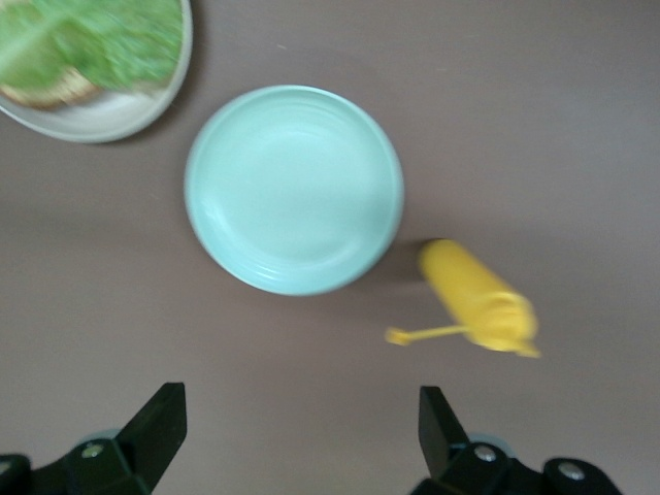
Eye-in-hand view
The photo places the yellow mustard bottle @ x=480, y=303 at a depth of 29.8 cm.
The photo places the lettuce @ x=102, y=37 at a depth of 31.1 cm.
The photo places the point at x=77, y=441 at a depth of 48.8 cm.
The photo places the point at x=108, y=232 at a depth of 40.5 cm.
The photo places the point at x=164, y=429 at a depth of 13.1 cm.
